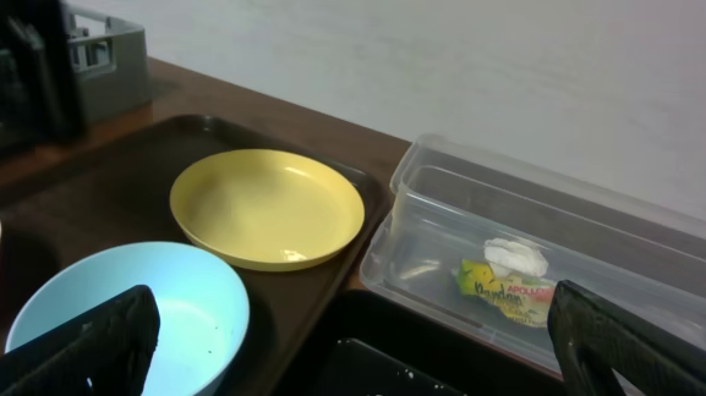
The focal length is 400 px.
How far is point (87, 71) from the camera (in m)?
0.460
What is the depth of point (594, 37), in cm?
48.1
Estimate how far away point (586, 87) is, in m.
0.505
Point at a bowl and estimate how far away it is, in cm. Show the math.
Pixel: (268, 208)
Edges: (173, 210), (364, 210)
Span in the image = 364 − 173 = 191 px
Real span ≈ 18.2 cm
Distance = focal length × real span ÷ span in the image = 400 × 18.2 ÷ 191 = 38.1 cm
